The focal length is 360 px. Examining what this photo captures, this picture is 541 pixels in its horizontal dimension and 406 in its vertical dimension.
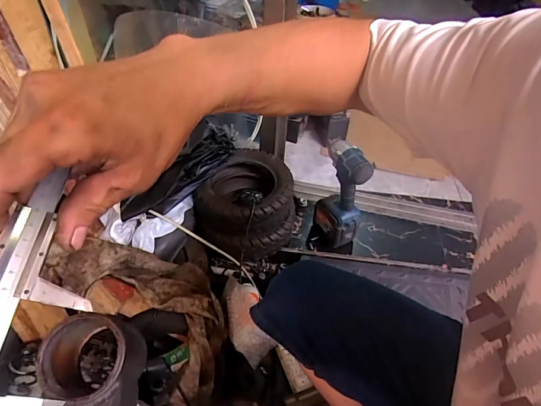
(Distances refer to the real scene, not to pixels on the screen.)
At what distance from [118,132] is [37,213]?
80 millimetres

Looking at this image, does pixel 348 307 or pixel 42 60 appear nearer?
pixel 348 307

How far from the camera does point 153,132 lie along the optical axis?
0.22 meters

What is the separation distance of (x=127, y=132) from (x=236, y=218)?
24.95 inches

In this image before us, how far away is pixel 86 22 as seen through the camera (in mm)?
1330

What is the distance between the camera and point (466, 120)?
0.973 ft

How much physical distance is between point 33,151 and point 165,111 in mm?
77

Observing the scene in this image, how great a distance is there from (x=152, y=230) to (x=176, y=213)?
72 millimetres

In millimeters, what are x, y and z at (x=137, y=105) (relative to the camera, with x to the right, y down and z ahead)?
(-80, -58, 214)

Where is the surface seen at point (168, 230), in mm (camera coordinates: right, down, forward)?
(-238, 65, 838)

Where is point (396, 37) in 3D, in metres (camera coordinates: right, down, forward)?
(0.117, -0.153, 0.338)

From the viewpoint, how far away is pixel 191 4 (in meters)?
1.86

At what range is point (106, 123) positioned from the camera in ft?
0.65

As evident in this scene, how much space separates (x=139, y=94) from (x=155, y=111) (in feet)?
0.04

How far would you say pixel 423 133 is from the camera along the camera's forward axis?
0.33 metres

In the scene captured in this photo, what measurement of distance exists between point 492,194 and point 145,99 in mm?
258

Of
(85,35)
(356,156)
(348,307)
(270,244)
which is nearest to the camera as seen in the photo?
(348,307)

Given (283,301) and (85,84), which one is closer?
(85,84)

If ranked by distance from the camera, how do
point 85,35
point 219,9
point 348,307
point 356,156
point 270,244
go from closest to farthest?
1. point 348,307
2. point 356,156
3. point 270,244
4. point 85,35
5. point 219,9

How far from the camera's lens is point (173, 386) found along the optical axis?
718 millimetres

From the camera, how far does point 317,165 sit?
1.24 metres

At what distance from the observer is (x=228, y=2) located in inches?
76.05

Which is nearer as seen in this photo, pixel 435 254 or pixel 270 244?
pixel 270 244
